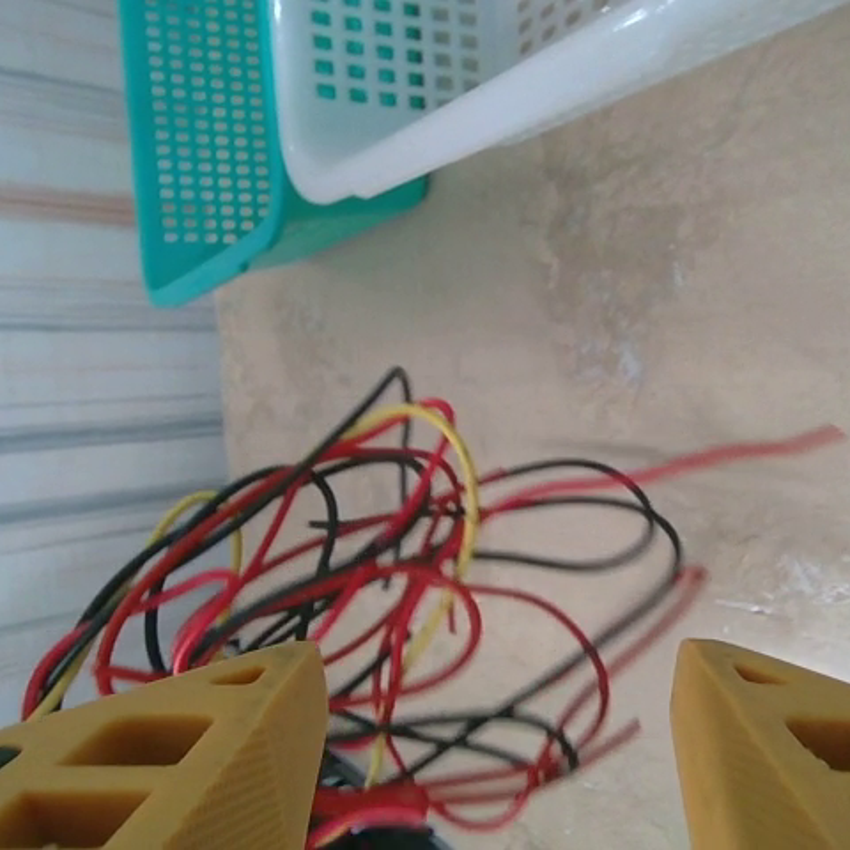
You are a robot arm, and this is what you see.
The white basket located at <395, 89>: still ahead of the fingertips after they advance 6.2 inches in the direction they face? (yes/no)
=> Yes.
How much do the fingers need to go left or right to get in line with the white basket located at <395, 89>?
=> Left 1.9 inches.
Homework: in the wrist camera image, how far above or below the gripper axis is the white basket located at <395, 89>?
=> Up 2.6 inches.
